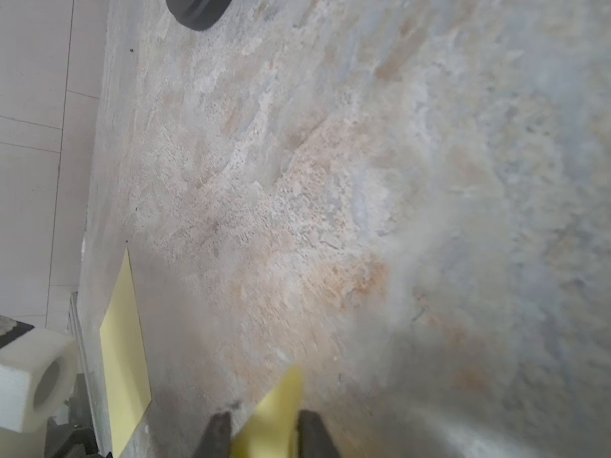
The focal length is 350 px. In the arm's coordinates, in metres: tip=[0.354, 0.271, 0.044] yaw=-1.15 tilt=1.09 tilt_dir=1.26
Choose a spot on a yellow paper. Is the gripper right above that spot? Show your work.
Yellow paper: at (122, 350)
Going straight down, the gripper lands at: (343, 407)
Gap right in the picture ≈ -0.292 m
Gap up in the picture ≈ -0.017 m (measured in the arm's xy plane; from this camera angle, the point appears above the landing spot)
Picture right, in the arm's axes = (cos(yaw), sin(yaw)) = (cos(-1.15), sin(-1.15)) = (0.408, -0.913)
Picture up, in the arm's axes = (-sin(yaw), cos(yaw)) = (0.913, 0.408)
Move = gap right × picture right + gap up × picture up = -0.292 × (0.408, -0.913) + (-0.017) × (0.913, 0.408) = (-0.135, 0.260) m
New position = tip + move = (0.354, 0.271) + (-0.135, 0.260) = (0.219, 0.531) m
Length of the move = √((-0.135)² + 0.260²) = 0.293 m
Lined up (within 0.02 m)? 0.293 ≥ 0.02, so no
